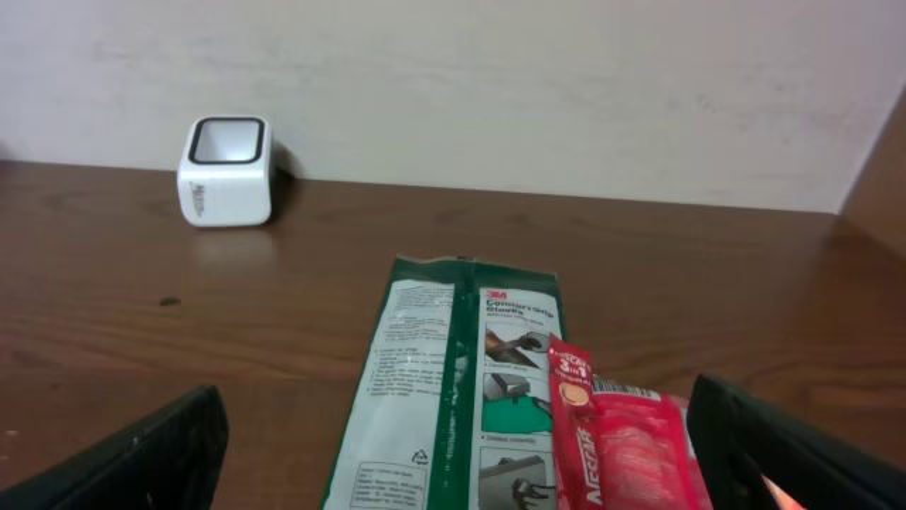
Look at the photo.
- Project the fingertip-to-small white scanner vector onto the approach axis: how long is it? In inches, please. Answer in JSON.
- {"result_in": 14.7}
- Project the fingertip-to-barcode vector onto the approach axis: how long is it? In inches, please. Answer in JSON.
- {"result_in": 6.0}
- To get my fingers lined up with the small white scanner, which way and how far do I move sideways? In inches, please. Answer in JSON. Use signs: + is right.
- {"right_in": -8.9}
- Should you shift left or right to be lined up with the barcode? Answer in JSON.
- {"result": "right"}
